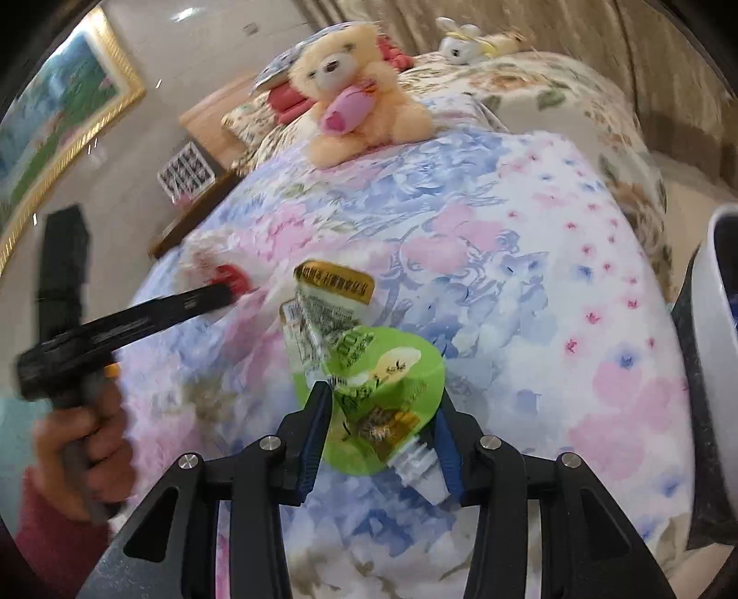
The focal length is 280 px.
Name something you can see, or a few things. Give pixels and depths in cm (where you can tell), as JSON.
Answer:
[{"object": "flattened green drink pouch", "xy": [382, 392], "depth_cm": 10.3}, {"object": "white spout", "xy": [426, 469], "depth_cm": 9.4}, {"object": "white wall", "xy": [719, 349]}]

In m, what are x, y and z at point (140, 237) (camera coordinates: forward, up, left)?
(1.062, 0.410, 1.225)

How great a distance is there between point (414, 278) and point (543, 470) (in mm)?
131

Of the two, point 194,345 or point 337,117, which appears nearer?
point 194,345

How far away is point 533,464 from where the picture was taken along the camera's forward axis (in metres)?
0.067

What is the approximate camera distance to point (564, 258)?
13.3 centimetres

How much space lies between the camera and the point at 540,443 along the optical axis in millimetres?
90

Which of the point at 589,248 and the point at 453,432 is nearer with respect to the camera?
the point at 453,432

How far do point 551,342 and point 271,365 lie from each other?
165 millimetres

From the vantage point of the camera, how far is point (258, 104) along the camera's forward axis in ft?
3.505

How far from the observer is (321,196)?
1.021 feet

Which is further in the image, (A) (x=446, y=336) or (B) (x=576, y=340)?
(A) (x=446, y=336)

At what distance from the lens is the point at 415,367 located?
0.342 ft

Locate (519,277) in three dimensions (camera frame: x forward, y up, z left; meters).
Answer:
(0.140, 0.021, -0.079)

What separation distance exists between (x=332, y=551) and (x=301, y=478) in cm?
6.5

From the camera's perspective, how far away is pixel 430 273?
0.555 ft

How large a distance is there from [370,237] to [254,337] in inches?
4.68

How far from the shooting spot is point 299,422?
8.8cm
